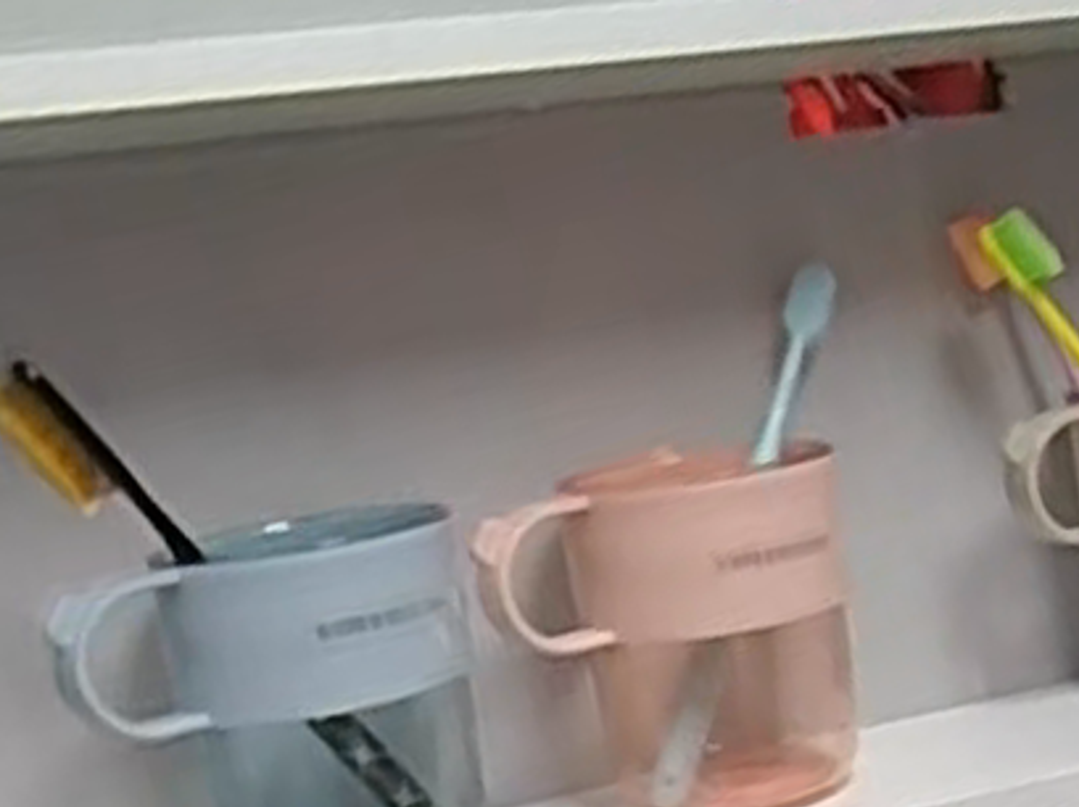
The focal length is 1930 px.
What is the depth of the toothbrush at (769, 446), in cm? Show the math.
Opposite edges: (820, 264), (666, 806)
True size across the line of sight ~ 17.9 cm
Apparent size = sqrt((820 - 666)**2 + (806 - 264)**2) = 563 px
Distance = focal length * true size / apparent size = 1930 * 17.9 / 563 = 61.4 cm
